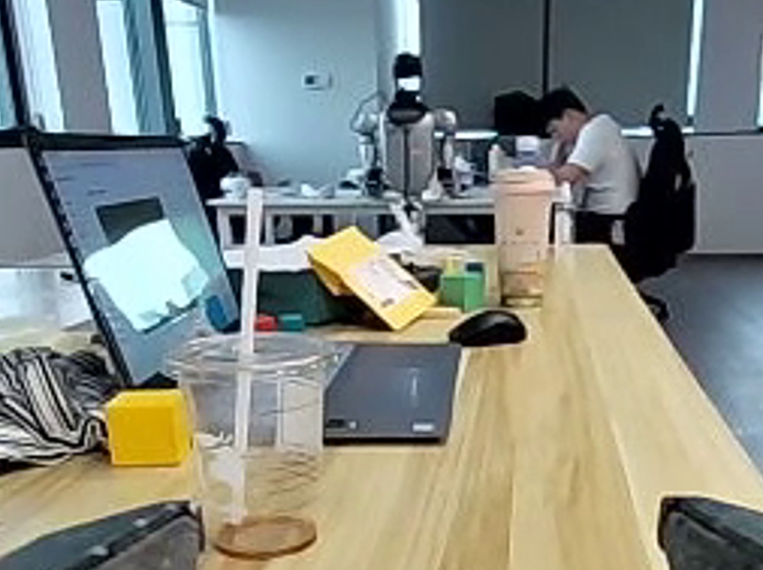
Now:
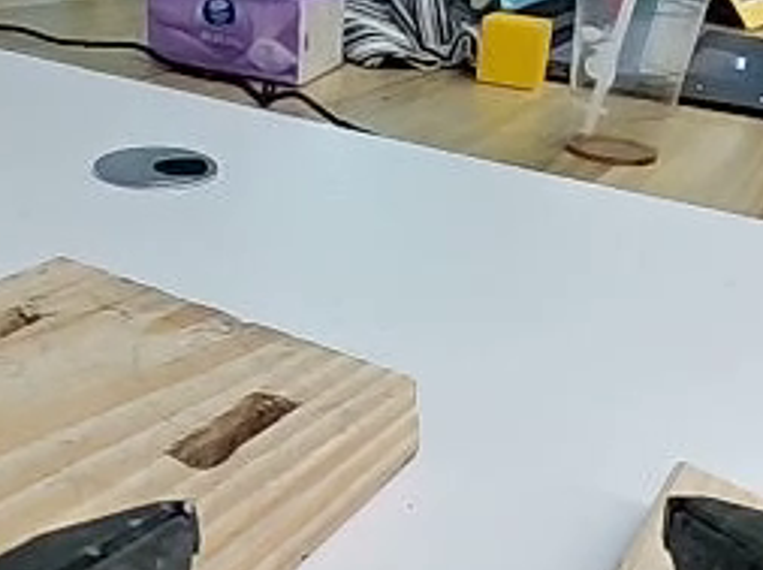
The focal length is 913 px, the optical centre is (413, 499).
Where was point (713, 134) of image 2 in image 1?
[374, 479]
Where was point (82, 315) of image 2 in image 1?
out of view
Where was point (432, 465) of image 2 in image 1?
out of view
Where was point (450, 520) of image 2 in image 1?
out of view
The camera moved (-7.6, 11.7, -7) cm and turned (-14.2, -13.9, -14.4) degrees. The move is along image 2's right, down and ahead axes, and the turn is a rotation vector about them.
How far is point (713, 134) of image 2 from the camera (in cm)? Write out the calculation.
Same point in image 1: (374, 479)
Lens distortion: small
With the camera's turn undone = (374, 479) rotated by (14.2, 13.9, 14.4) degrees = (636, 264)
Disparity in y = 264 − 134 = 130 px
Pixels from centre = 264 − 499 = -235 px
Depth = (focal length × move down − pixels from centre × move ahead) ÷ disparity = (913 × 11.7 − (-235) × (-7)) ÷ 130 = (10682.1 − 1645) ÷ 130 = 9037.1 ÷ 130 = 69.5 cm
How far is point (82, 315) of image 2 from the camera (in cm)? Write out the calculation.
Same point in image 1: out of view, so can't triangulate
Estimated depth ≈ 27.5 cm
